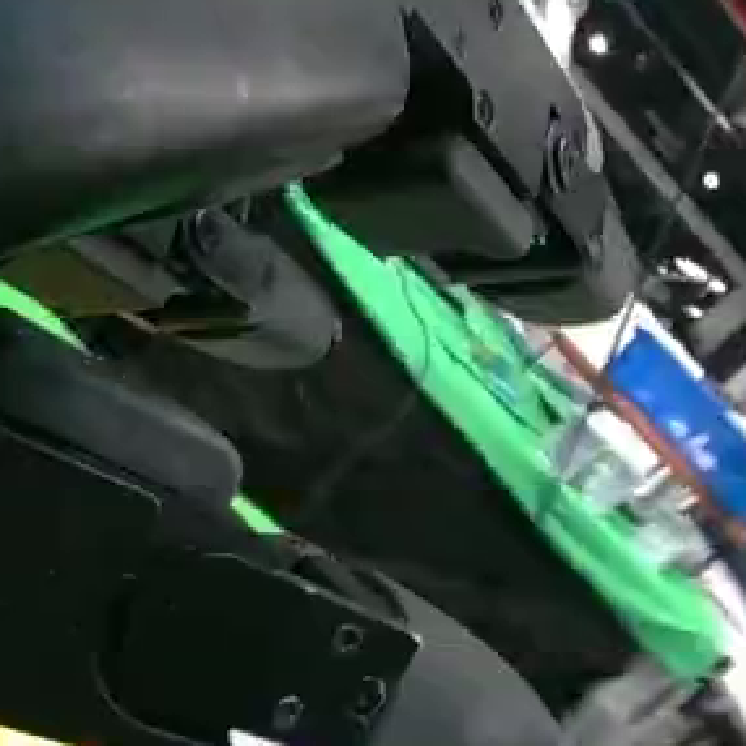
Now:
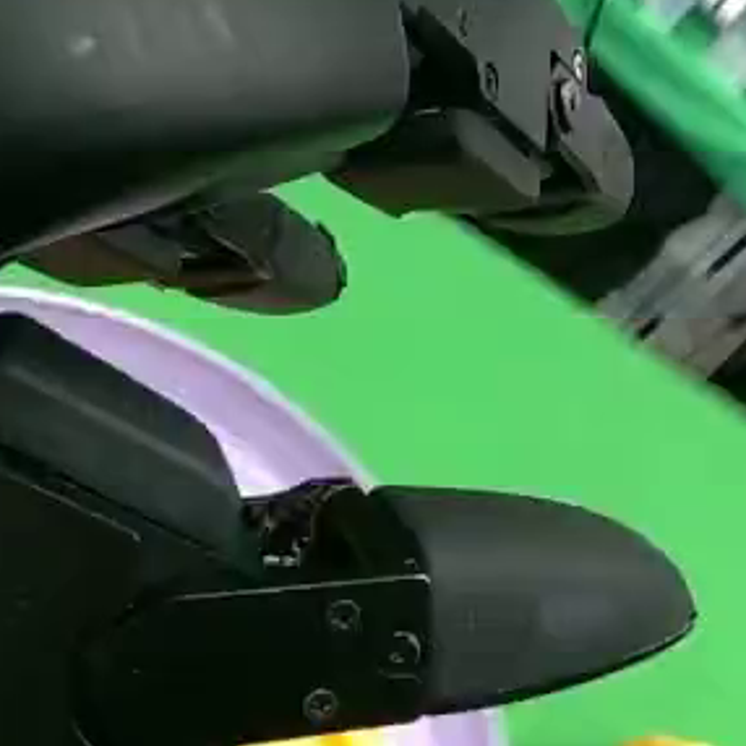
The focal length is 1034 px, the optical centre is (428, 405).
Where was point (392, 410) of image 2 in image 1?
out of view
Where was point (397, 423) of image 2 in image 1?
out of view
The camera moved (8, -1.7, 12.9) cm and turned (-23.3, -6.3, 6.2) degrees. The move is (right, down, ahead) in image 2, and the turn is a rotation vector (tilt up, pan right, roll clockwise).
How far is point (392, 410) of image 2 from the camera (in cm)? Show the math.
Match in image 1: out of view, so can't triangulate
Depth ~ 37.6 cm
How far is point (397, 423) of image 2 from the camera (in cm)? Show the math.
Match in image 1: out of view, so can't triangulate
Depth ~ 37.2 cm
